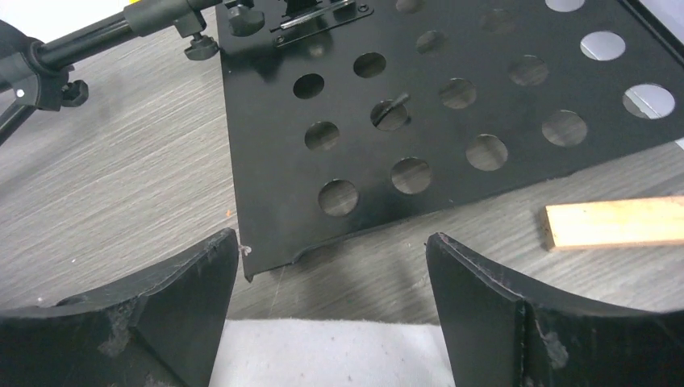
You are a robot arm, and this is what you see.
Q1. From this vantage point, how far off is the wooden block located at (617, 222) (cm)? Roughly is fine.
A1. Around 19cm.

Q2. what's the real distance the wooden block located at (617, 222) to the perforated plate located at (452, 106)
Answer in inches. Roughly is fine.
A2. Roughly 4in in a straight line.

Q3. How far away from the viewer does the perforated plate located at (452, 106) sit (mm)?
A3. Around 222mm.

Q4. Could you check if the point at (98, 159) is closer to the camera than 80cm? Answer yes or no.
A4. Yes

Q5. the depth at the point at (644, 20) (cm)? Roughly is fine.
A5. I'd estimate 20cm.

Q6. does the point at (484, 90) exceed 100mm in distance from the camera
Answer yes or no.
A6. Yes

